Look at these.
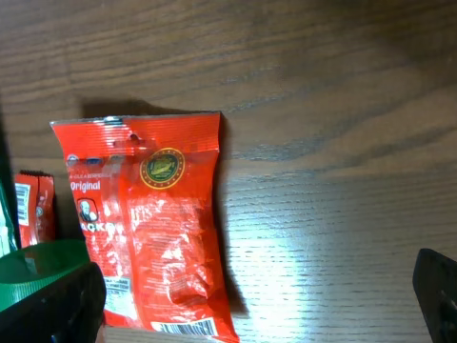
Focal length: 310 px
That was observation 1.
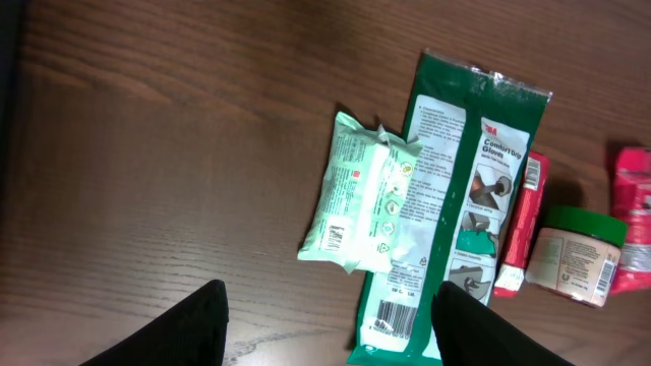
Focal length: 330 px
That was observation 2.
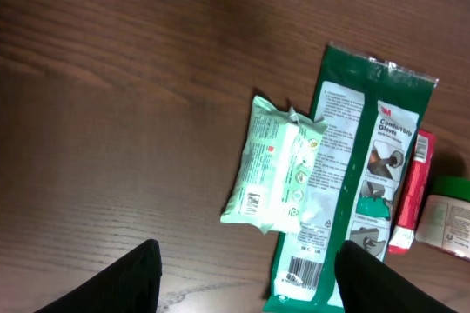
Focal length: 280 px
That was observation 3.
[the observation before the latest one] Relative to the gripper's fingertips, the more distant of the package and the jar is the jar.
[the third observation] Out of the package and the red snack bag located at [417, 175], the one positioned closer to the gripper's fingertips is the package.
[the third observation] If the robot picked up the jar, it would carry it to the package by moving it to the left in the frame.
